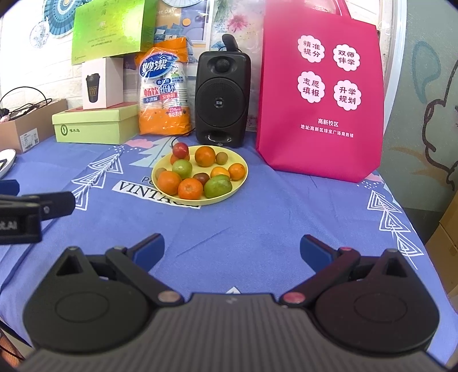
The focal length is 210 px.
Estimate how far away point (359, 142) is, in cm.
41.1
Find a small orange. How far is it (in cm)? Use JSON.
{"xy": [169, 180], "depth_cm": 35.0}
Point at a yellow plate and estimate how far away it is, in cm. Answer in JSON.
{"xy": [232, 156], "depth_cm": 45.4}
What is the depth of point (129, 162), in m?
0.440
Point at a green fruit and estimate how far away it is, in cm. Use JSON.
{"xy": [217, 186], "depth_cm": 34.3}
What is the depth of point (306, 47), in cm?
38.4
